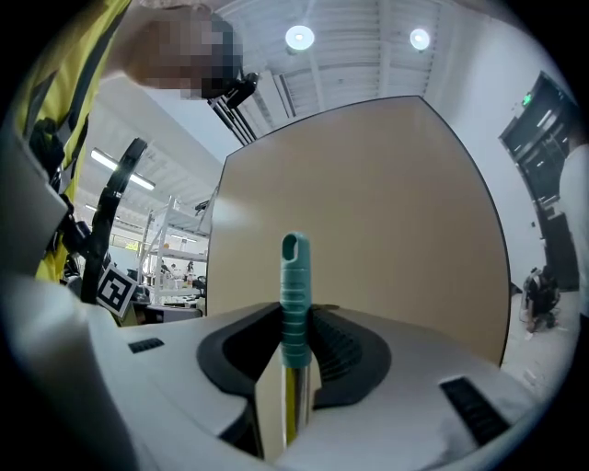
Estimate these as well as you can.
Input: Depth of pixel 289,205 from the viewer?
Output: 0.381m, roughly.
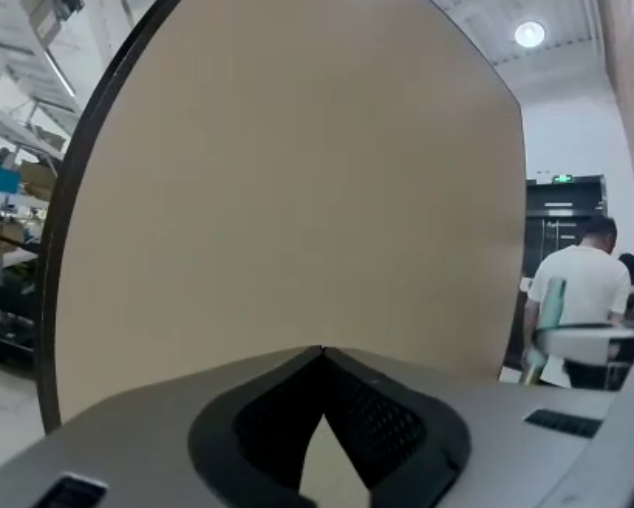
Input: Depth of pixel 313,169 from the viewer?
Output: 0.251m, roughly.
